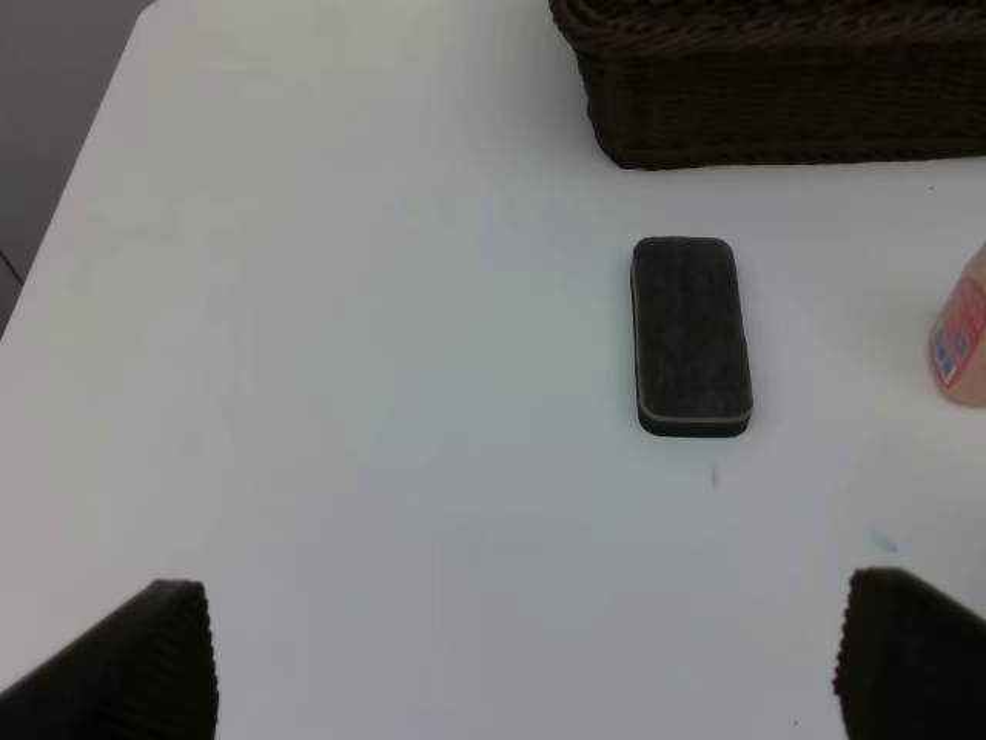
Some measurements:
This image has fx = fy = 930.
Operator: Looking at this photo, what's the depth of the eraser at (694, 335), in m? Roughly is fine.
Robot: 0.44 m
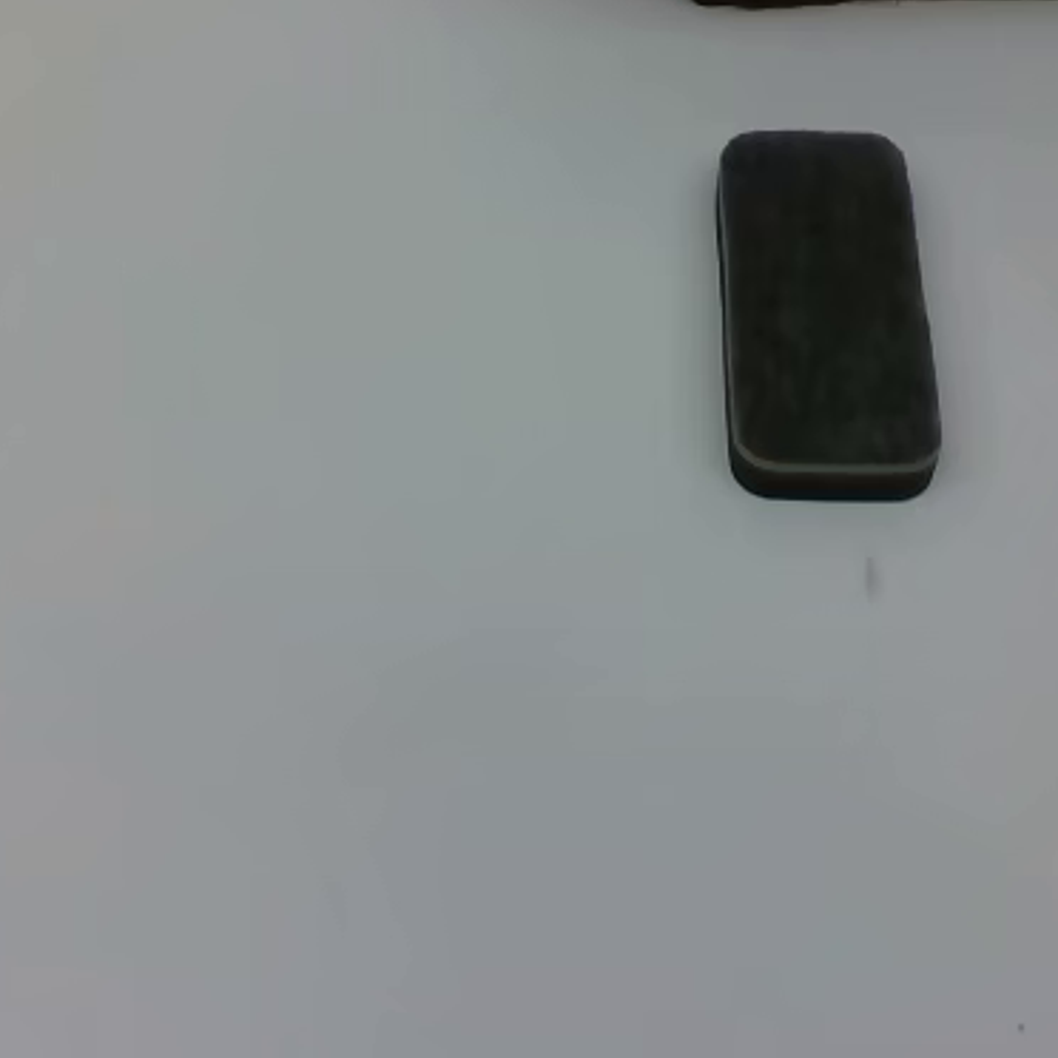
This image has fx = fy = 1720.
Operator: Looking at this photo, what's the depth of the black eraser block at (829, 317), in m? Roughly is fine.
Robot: 0.44 m
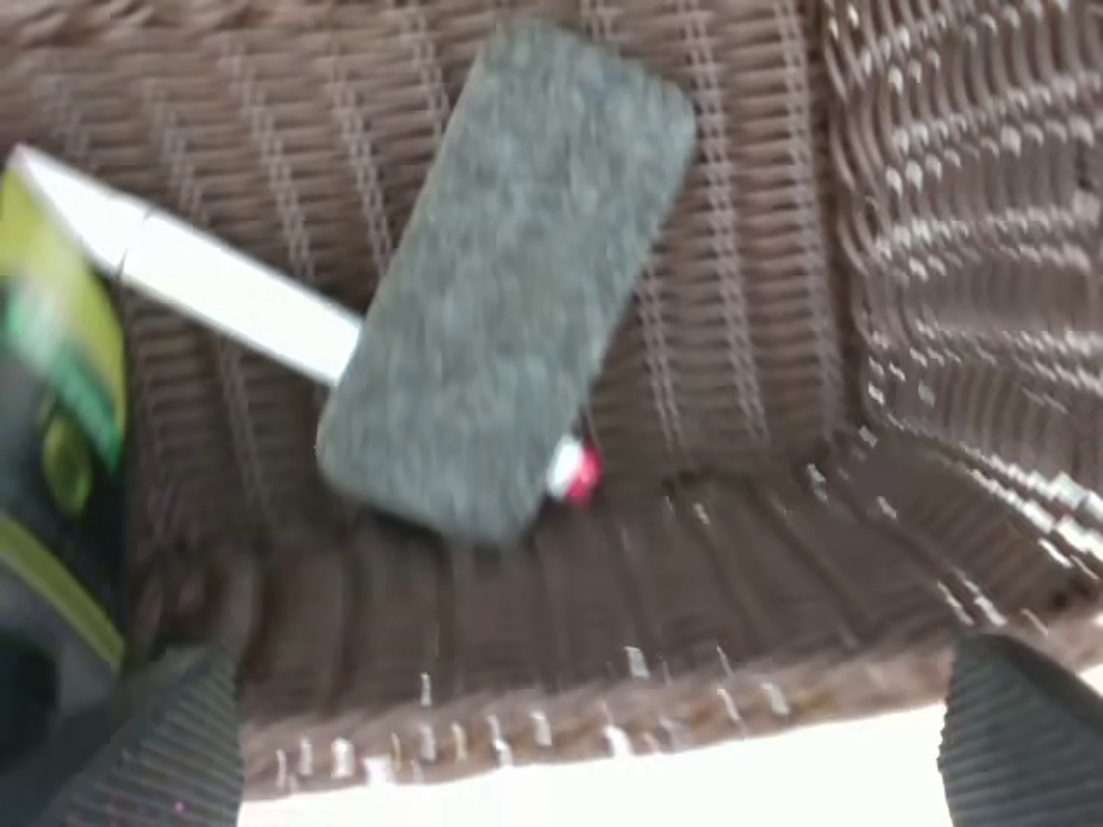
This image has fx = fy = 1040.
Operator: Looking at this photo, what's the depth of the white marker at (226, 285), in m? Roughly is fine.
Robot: 0.23 m
